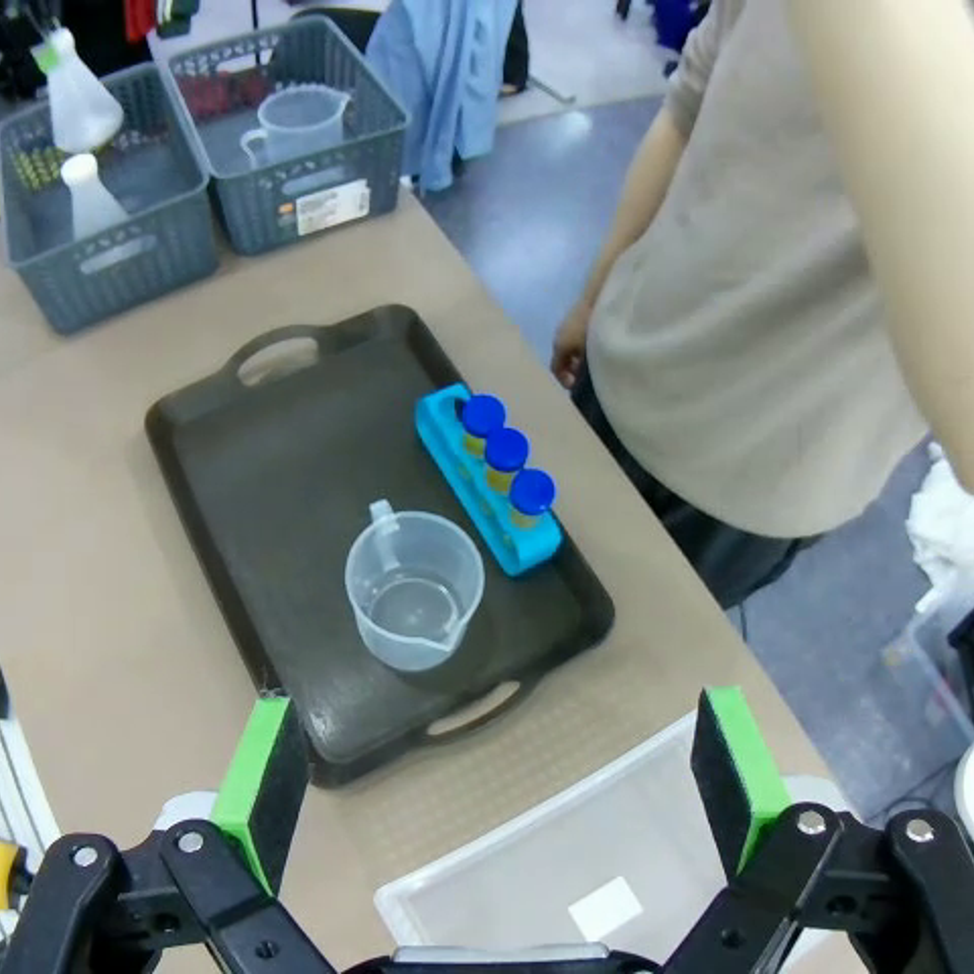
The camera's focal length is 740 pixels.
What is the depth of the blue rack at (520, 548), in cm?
64.1
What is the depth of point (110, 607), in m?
0.58
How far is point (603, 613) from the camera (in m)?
0.60
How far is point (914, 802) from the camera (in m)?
1.42
